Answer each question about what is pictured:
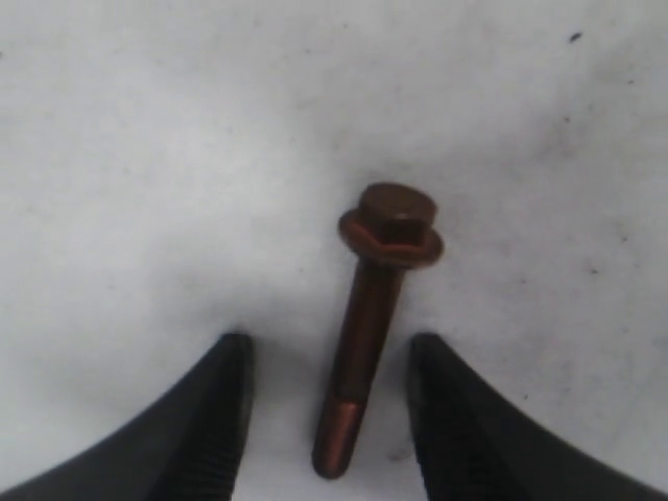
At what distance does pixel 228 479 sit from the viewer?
0.096 metres

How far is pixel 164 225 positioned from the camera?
0.105 metres

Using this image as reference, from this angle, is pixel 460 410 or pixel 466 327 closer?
pixel 460 410

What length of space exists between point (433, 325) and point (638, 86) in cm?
6.4

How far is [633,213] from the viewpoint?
0.109m

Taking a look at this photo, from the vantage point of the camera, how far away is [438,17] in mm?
91

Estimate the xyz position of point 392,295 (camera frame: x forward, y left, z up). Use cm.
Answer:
(10.4, -1.2, -1.4)

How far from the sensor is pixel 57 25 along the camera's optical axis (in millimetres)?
89

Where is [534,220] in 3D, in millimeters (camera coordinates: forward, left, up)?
(109, -43, 1)

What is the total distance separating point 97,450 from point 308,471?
7.9 centimetres

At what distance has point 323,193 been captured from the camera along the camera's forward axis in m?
0.104

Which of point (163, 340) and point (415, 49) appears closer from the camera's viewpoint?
point (415, 49)

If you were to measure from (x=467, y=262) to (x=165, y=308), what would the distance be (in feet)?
0.221

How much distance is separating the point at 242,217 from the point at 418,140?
0.039m

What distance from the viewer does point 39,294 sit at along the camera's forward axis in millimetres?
111

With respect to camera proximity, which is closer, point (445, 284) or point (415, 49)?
point (415, 49)

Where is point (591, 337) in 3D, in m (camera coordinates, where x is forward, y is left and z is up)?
(0.122, -0.061, -0.026)

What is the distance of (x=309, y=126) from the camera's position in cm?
9.8

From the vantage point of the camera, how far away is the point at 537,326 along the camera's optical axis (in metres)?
0.120

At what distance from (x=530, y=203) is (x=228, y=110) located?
6.4 cm
